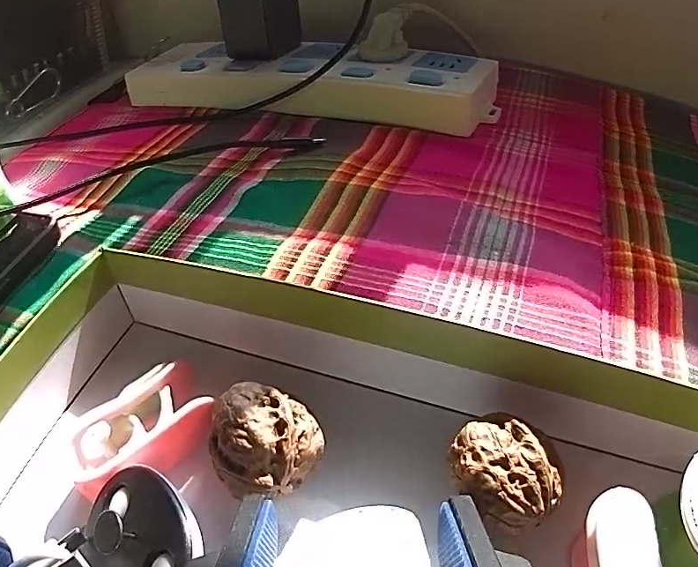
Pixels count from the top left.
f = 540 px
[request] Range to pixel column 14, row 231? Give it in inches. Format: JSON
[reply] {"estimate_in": 9.3}
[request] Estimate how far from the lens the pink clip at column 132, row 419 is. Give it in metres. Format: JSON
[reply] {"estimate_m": 0.140}
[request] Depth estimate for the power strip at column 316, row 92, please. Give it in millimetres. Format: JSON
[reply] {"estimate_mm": 310}
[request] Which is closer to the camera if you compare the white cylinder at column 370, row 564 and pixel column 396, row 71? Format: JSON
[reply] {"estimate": "white cylinder at column 370, row 564"}
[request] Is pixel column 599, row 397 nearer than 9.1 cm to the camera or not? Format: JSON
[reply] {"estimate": false}
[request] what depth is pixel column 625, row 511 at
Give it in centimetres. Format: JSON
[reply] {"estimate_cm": 10.3}
